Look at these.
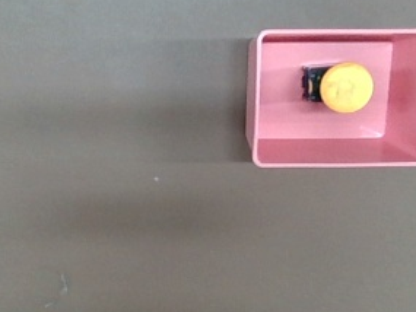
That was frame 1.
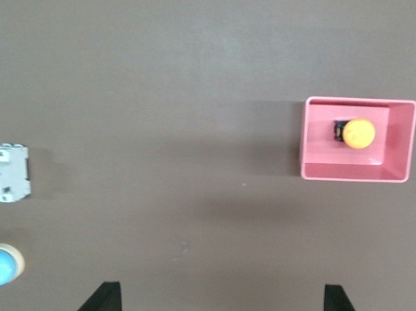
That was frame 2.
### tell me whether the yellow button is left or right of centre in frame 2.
right

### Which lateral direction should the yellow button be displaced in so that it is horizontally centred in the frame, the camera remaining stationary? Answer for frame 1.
left

